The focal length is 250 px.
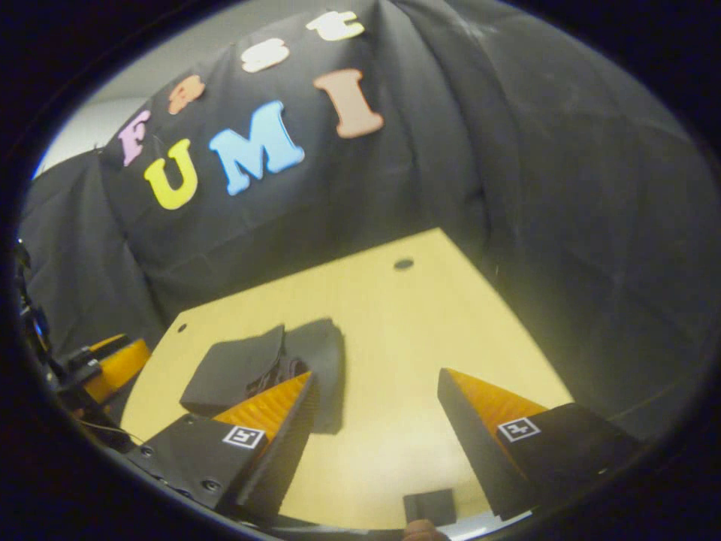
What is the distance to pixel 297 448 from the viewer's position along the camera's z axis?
79 millimetres

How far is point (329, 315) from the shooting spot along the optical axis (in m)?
0.51

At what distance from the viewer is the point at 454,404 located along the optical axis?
10.3 cm

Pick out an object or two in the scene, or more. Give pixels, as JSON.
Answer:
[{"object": "table", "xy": [411, 330]}, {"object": "small dark block", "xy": [428, 506]}, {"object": "jeans", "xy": [268, 368]}]

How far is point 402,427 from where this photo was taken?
9.27 inches

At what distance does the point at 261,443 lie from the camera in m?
0.06

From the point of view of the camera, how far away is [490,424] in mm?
66

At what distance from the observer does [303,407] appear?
102mm

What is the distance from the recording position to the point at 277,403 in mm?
99

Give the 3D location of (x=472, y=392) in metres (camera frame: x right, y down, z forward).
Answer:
(0.057, 0.071, 0.099)

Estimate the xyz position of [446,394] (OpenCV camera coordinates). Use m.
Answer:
(0.050, 0.083, 0.119)
